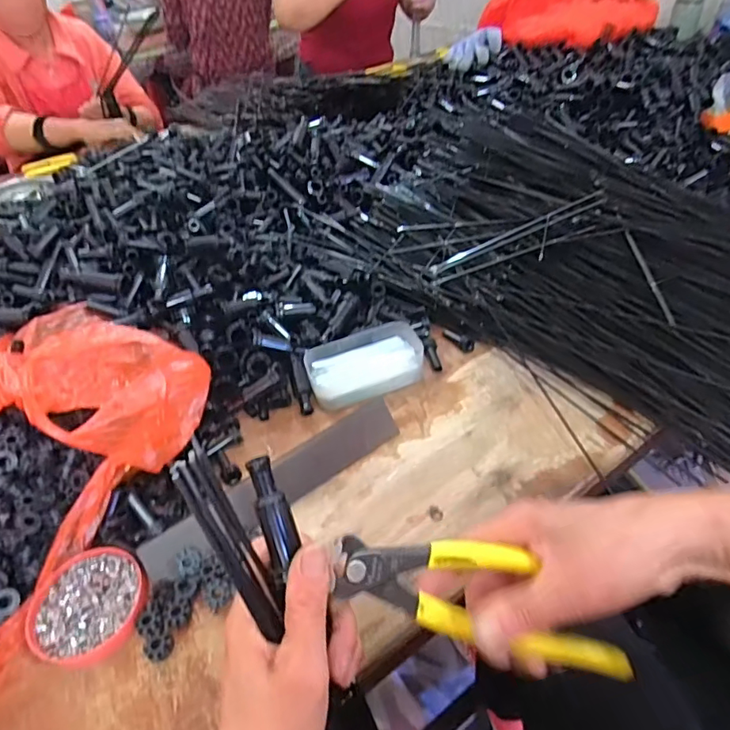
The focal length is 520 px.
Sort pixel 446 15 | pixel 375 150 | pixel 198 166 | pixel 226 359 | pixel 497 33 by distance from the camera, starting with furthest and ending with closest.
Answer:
pixel 446 15
pixel 497 33
pixel 375 150
pixel 198 166
pixel 226 359

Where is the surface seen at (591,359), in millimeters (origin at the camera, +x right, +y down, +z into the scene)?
(227, -6, 517)

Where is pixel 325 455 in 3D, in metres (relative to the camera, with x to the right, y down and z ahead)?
(-0.035, 0.081, 0.460)

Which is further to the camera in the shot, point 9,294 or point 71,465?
point 9,294

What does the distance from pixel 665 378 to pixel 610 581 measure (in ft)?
0.948

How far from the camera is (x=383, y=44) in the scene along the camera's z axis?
1.702 m

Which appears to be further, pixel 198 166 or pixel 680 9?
pixel 680 9

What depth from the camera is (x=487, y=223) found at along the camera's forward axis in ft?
2.114

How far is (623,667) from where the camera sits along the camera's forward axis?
0.880 feet

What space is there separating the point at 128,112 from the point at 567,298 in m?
1.314

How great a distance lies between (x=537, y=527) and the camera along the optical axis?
0.900 ft

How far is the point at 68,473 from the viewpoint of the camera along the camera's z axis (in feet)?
1.445

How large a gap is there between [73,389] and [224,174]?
0.384 metres

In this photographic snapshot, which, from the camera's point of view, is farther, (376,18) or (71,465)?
(376,18)

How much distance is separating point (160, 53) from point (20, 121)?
145.1 cm

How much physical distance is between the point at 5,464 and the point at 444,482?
0.374m

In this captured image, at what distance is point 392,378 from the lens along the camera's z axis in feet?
1.735

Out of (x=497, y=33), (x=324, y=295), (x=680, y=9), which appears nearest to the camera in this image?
(x=324, y=295)

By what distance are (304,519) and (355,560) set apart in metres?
0.178

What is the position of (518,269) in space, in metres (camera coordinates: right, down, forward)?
(0.176, -0.109, 0.592)

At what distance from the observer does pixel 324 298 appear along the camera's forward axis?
575mm

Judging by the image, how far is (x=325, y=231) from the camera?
2.296 ft

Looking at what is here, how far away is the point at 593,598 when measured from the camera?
0.244 m
